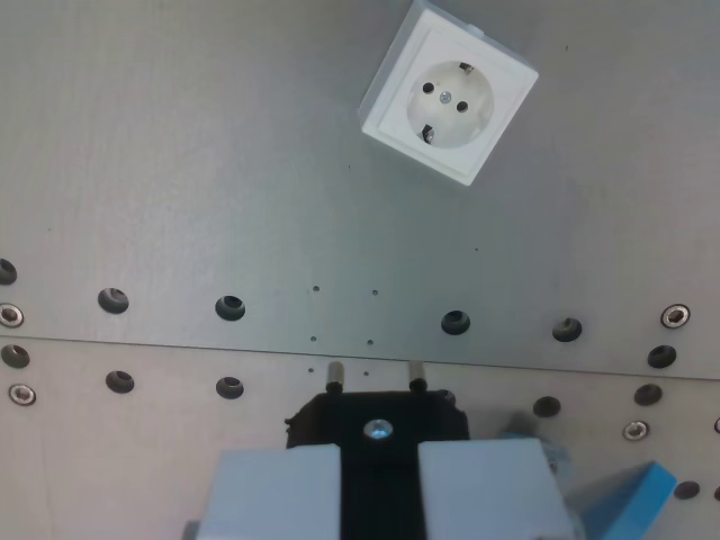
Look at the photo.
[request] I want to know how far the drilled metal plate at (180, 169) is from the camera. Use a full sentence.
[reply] In this image, the depth of the drilled metal plate at (180, 169) is roughly 15.0 inches.
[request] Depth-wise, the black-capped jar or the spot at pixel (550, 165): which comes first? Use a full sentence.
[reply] This photo doesn't show any black-capped jar.
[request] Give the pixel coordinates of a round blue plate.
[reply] No round blue plate in view, so I can't say.
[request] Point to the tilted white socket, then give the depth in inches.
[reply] (448, 92), 12.9 inches
